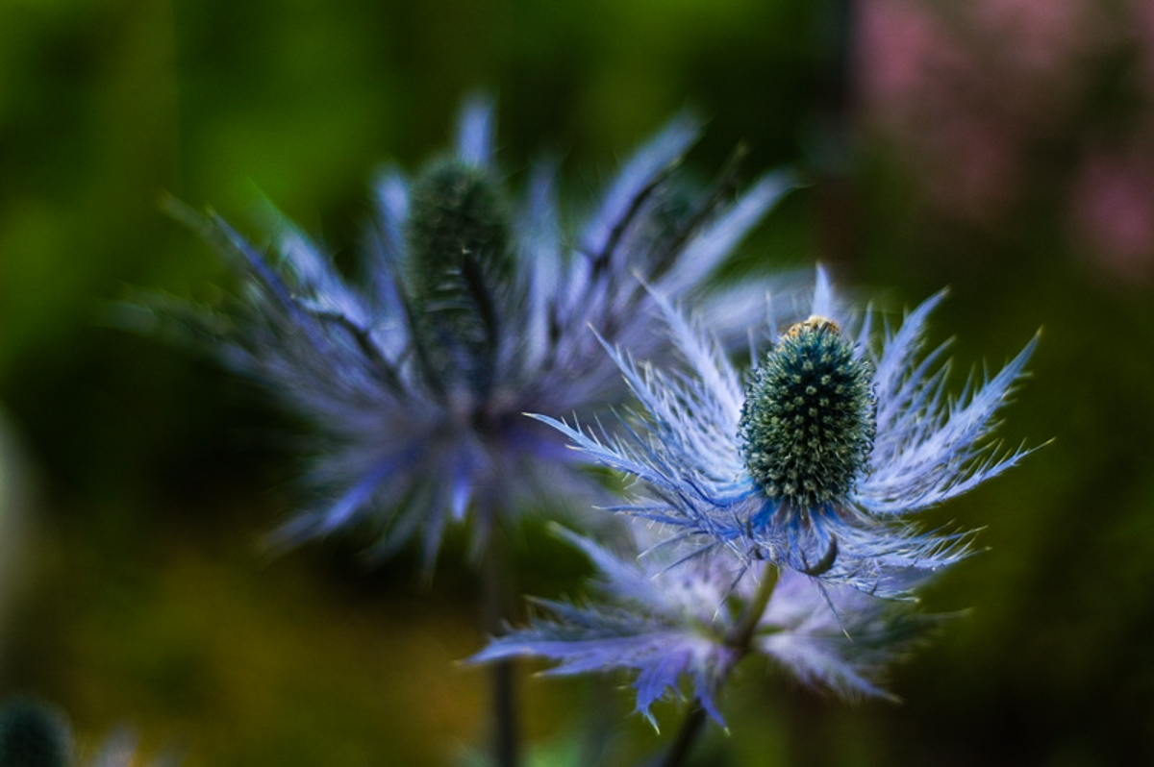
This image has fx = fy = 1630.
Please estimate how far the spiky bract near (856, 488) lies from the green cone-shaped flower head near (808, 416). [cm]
Approximately 1.4 cm
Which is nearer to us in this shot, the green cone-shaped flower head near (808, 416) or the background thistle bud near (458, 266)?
The green cone-shaped flower head
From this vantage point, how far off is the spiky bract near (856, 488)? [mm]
Approximately 243 mm
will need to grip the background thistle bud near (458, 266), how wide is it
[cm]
Approximately 1.8 cm
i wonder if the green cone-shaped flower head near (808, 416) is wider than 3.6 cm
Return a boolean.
False
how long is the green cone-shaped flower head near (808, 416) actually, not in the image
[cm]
Approximately 2.8 cm
